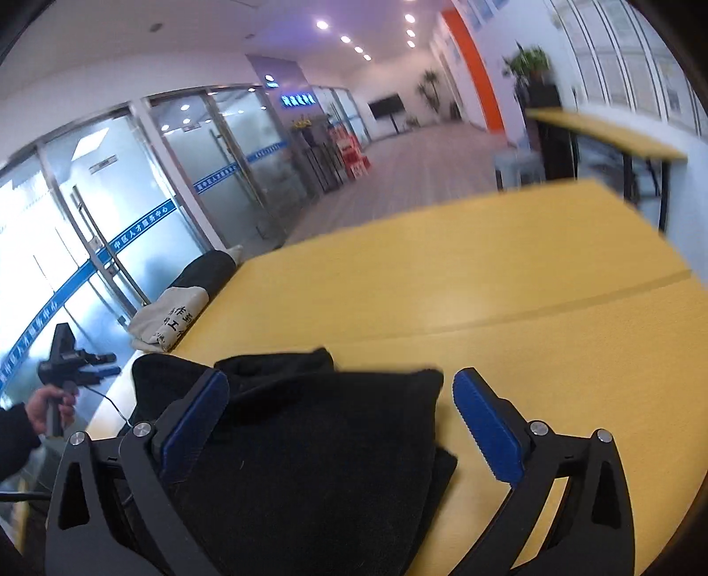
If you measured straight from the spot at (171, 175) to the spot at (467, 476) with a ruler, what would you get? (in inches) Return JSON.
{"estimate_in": 112.0}
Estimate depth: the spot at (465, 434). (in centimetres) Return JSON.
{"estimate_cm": 17.0}
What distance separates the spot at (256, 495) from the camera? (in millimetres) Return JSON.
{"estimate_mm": 183}
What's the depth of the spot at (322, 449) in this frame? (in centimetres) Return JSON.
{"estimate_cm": 20.3}
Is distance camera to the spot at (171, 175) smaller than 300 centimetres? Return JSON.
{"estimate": true}
